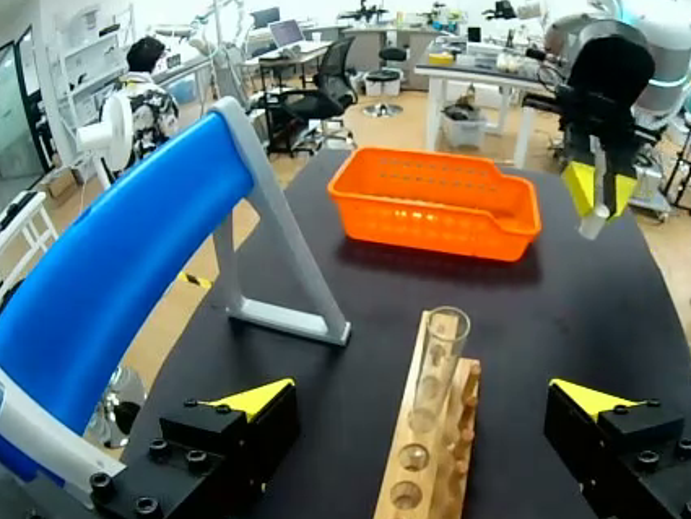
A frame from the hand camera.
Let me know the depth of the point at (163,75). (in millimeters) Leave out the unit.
2491

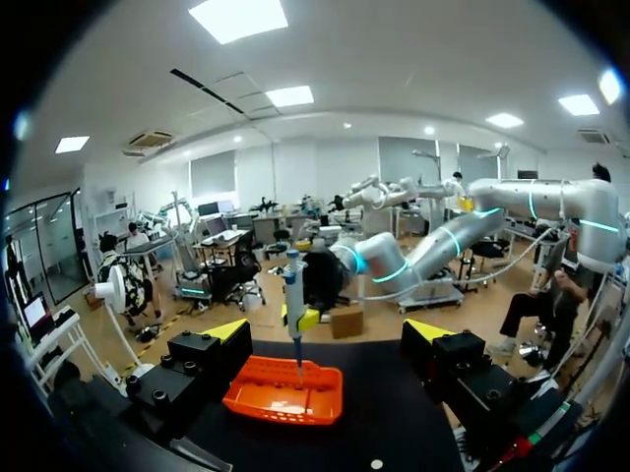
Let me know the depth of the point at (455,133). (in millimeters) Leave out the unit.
3474

